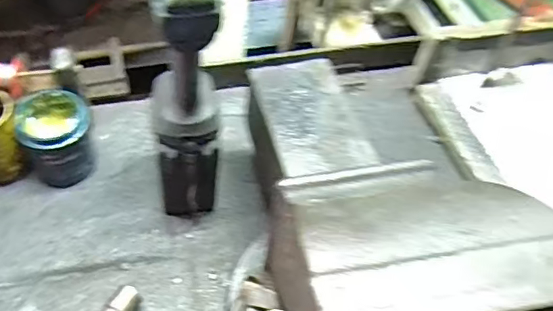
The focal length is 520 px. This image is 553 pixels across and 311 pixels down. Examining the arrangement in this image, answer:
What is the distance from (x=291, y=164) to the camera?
1.818 ft

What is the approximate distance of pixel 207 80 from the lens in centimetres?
58.8

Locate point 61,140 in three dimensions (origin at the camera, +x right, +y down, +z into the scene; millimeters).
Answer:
(-272, -20, 623)

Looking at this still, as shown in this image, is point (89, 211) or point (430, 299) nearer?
point (430, 299)

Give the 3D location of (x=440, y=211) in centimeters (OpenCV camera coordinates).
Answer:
(11.7, 4.3, 41.0)

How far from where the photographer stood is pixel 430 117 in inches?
32.36

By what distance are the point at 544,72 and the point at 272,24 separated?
964 millimetres

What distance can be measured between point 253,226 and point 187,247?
89mm

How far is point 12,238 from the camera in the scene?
0.619 metres

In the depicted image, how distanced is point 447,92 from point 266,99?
33.5cm

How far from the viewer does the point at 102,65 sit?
1.004 metres

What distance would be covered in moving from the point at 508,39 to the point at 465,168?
0.192 metres

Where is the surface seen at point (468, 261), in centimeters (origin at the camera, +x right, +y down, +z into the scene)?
(12.1, 7.0, 36.3)

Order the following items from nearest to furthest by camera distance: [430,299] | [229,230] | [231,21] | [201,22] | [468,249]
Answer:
1. [430,299]
2. [468,249]
3. [201,22]
4. [229,230]
5. [231,21]

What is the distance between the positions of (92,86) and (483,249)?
0.831 meters

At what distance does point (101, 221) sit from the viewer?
2.146ft

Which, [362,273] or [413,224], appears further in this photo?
[413,224]

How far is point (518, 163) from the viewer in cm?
76.5

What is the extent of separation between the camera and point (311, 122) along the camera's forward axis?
603 millimetres

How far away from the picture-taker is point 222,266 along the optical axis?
63.4cm

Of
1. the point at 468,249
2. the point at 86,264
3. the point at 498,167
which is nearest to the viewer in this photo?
the point at 468,249

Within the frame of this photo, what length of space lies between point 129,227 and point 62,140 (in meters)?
0.141

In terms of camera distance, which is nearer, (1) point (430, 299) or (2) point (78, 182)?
(1) point (430, 299)
